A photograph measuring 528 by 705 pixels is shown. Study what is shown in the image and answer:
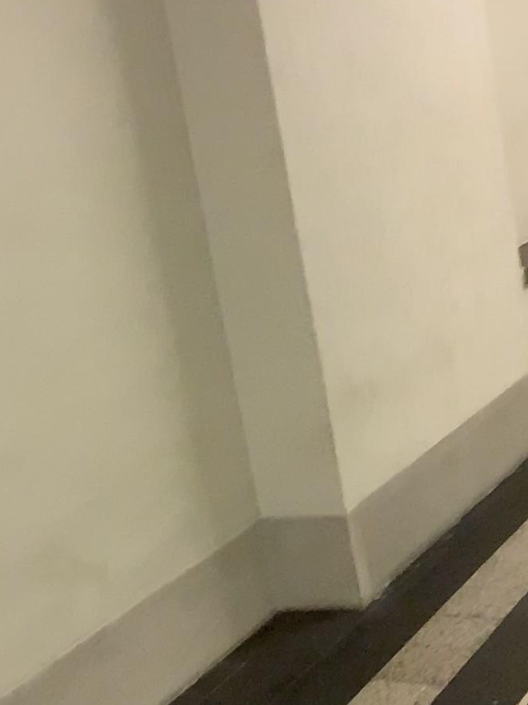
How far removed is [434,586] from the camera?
3.80m

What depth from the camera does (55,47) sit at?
3.15 meters

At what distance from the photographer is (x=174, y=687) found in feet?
11.1

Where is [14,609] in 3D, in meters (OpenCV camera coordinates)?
(-0.58, 0.60, 2.89)

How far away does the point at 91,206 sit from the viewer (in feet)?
10.6

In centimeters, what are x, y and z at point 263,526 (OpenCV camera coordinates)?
(0, 52, 375)

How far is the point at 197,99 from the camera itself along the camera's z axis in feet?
11.6

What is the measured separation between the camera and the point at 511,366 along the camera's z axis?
492cm

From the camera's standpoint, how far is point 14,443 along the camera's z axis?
293 centimetres

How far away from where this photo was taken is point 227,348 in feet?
12.0

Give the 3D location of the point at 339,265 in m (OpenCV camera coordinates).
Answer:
(0.23, -0.26, 3.80)

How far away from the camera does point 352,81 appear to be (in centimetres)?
396
